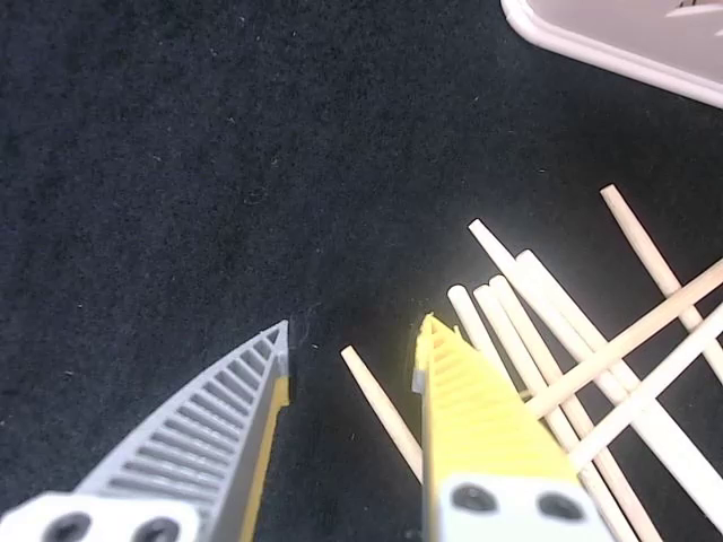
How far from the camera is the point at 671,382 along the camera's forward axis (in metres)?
0.159

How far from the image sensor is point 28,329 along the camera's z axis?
0.144 m

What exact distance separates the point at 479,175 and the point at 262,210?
0.221 feet

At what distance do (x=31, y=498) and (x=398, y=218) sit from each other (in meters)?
0.130

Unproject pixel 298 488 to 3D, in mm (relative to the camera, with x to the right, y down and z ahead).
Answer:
(-14, 64, 147)

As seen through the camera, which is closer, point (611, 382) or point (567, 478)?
point (567, 478)

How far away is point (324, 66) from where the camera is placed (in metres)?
0.157

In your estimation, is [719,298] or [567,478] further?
[719,298]

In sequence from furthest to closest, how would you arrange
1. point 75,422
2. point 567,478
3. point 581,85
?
point 581,85
point 75,422
point 567,478

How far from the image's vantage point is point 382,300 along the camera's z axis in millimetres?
154

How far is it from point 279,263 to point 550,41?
0.351ft

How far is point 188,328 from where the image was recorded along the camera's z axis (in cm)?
14.8

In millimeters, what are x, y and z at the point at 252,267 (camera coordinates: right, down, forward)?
(-28, 1, 151)

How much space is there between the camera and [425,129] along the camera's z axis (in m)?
0.159

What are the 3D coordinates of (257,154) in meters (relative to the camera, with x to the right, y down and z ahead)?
(-0.027, -0.033, 0.153)

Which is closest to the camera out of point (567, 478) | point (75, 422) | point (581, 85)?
point (567, 478)

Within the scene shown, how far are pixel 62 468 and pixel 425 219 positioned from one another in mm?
125

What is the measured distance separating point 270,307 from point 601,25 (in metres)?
0.126

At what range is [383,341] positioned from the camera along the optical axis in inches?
6.01

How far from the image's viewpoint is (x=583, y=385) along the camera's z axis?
150mm

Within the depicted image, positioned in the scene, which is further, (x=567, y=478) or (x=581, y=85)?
(x=581, y=85)

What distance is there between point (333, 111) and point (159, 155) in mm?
53

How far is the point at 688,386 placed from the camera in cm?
16.0
